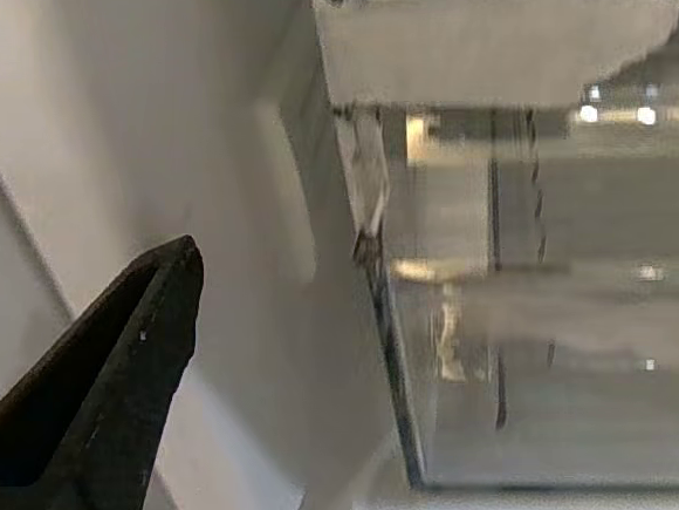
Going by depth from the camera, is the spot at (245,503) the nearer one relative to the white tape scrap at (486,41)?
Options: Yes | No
No
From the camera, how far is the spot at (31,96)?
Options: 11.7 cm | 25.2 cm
11.7 cm
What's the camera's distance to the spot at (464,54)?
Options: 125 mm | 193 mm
125 mm
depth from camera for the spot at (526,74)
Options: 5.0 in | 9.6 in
5.0 in
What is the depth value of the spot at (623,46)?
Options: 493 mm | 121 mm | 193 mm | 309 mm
121 mm
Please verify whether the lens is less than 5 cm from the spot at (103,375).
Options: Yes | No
No
